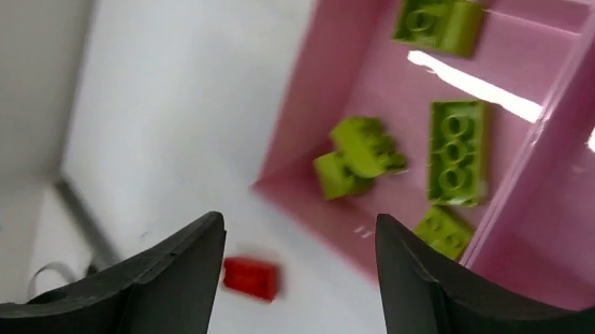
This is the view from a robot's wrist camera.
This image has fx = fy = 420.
the red lego at column 254, row 277 depth (from camera): 38.0 centimeters
claw tip to the wide pink bin at column 535, row 47 distance: 18.6 centimeters
the red lego at column 254, row 277 side relative to gripper (left/right): Left
